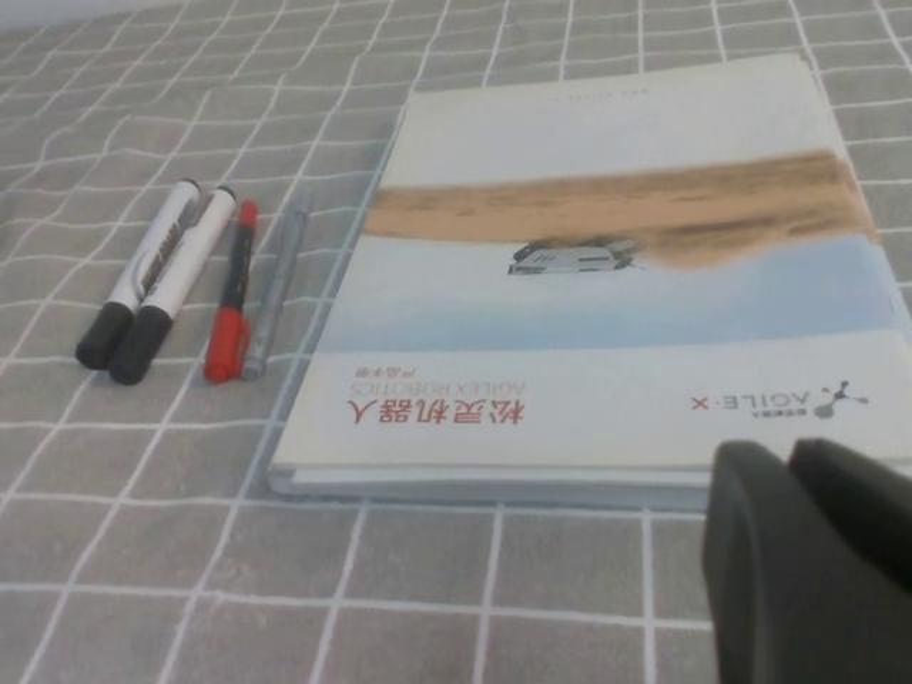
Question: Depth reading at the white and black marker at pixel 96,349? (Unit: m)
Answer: 0.38

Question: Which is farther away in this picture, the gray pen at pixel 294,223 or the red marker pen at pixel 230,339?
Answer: gray pen

